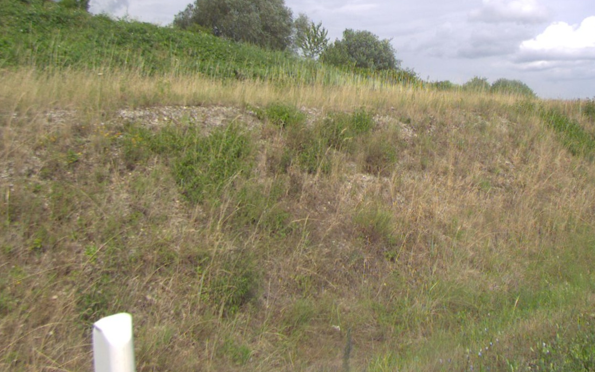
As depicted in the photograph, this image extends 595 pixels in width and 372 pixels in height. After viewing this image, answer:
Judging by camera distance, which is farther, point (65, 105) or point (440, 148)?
point (440, 148)

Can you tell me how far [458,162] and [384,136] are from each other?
151 centimetres

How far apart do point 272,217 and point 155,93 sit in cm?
338

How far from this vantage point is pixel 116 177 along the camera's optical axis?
6.14 m

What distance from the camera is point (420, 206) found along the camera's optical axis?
768 centimetres

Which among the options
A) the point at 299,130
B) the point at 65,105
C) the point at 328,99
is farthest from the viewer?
the point at 328,99

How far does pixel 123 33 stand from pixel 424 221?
1755cm

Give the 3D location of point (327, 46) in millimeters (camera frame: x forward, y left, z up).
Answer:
(60157, -3449, 15222)

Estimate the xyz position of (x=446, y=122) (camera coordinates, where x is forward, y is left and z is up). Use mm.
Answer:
(11000, -3132, 1278)

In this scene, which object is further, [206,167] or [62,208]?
[206,167]

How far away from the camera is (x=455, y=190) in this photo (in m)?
8.60

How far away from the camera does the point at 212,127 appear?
739cm

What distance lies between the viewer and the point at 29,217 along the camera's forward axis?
5.24 metres

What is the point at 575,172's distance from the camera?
38.5 feet

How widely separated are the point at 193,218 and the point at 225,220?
0.33 meters

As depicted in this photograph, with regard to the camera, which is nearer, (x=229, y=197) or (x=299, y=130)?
(x=229, y=197)

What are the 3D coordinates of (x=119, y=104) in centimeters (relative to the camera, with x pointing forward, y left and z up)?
(760, 241, 108)

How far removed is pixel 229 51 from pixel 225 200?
65.6 ft

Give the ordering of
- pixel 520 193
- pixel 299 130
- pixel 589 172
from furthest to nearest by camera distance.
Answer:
pixel 589 172
pixel 520 193
pixel 299 130

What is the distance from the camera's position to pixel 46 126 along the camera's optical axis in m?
6.39

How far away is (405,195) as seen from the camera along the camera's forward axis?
7974mm

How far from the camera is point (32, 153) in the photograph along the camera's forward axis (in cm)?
604

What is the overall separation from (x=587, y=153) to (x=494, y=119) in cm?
302
